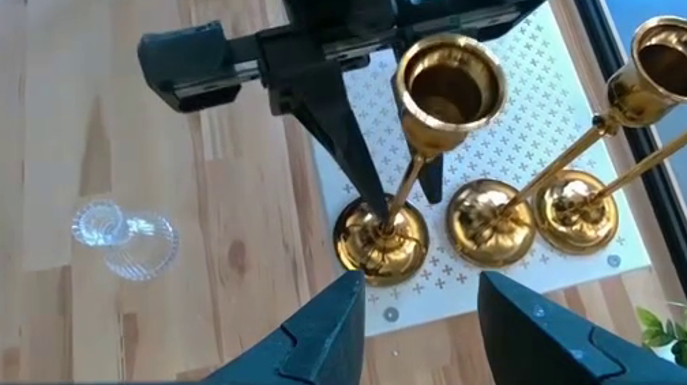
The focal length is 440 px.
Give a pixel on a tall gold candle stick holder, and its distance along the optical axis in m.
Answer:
(382,238), 0.294 m

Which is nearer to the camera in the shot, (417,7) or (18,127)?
(417,7)

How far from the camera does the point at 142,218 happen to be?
469 mm

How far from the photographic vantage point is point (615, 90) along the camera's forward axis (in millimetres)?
148

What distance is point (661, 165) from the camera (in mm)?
487

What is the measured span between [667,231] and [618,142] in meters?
0.120

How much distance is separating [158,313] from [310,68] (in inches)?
13.57

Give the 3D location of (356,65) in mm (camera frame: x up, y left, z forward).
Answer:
(65, -7, 231)

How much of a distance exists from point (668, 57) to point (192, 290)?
16.70 inches

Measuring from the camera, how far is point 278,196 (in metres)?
0.479

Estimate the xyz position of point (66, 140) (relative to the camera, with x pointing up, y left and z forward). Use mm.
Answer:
(54, 291, 496)

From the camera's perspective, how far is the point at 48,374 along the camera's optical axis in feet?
1.376

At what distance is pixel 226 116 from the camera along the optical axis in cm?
50.9

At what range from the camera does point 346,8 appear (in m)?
0.184

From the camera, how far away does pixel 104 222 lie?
381mm

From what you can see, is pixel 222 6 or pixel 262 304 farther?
pixel 222 6

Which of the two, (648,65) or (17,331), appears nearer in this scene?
(648,65)

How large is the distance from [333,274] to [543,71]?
27.3cm
